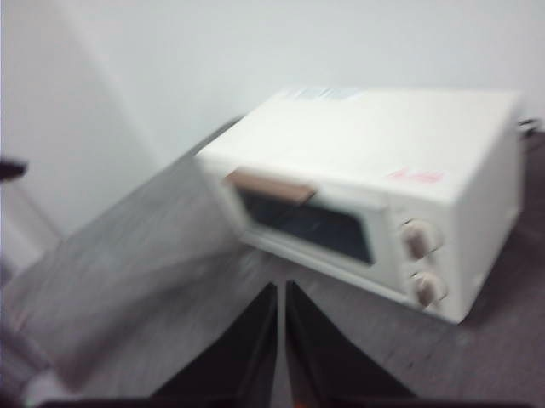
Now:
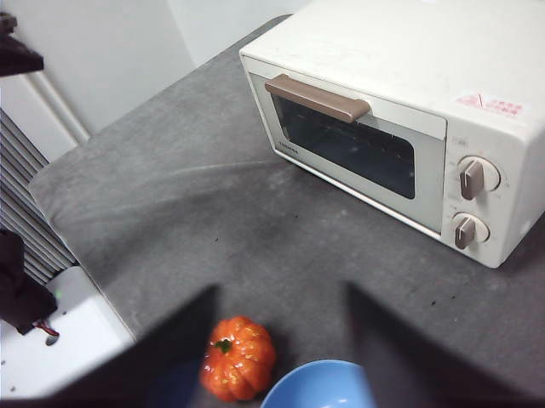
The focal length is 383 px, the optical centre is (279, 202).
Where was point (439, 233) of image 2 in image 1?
[404, 295]
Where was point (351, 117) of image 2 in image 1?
[302, 200]
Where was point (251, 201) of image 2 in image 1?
[224, 287]
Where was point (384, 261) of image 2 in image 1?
[358, 330]
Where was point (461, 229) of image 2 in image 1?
[421, 287]
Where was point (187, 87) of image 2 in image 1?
[155, 185]
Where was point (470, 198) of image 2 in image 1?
[421, 257]
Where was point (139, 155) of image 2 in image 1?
[109, 254]
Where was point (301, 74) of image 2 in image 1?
[256, 164]
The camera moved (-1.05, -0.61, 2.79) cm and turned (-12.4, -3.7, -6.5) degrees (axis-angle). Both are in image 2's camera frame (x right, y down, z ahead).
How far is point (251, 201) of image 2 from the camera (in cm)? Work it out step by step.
In image 1: (224, 287)
Lens distortion: small
Without the rotation = (224, 287) rotated by (12.4, 3.7, 6.5) degrees = (246, 197)
Disparity in x = 246 - 251 = -5 px, too small to triangulate
Estimated depth ≈ 59.1 cm
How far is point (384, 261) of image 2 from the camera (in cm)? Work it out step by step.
In image 1: (358, 330)
Lens distortion: small
Without the rotation = (358, 330) rotated by (12.4, 3.7, 6.5) degrees = (370, 253)
Disparity in x = 370 - 384 = -14 px
Pixels from centre = 370 - 279 = 91 px
Depth = (focal length * move right - pixels from centre * move ahead) / disparity = (383 * (-1.05) - 91 * 2.79) / (-14) = (-402.15 - 253.89) / (-14) = -656.04 / (-14) = 46.9 cm
